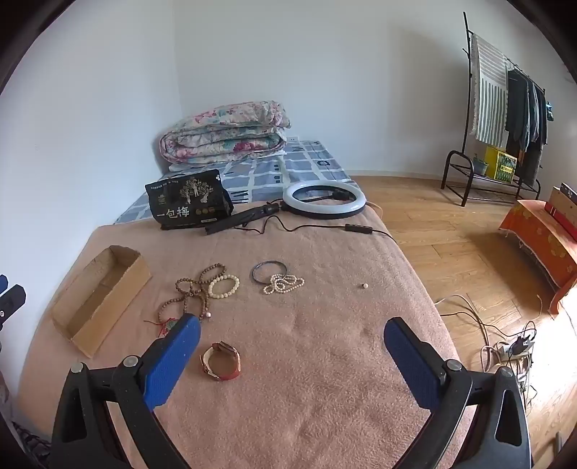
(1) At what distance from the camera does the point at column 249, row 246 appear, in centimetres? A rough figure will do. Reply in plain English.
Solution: Looking through the camera, the point at column 249, row 246 is about 50 centimetres away.
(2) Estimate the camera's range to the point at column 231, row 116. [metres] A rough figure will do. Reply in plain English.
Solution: The distance from the camera to the point at column 231, row 116 is 0.98 metres.
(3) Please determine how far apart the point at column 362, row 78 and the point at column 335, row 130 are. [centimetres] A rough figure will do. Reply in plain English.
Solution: The vector from the point at column 362, row 78 to the point at column 335, row 130 has a length of 50 centimetres.
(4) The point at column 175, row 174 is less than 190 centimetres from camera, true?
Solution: yes
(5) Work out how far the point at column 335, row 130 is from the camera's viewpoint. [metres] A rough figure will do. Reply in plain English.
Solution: Along the camera's viewing axis, the point at column 335, row 130 is 1.50 metres out.
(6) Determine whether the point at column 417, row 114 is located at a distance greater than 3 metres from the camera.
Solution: no
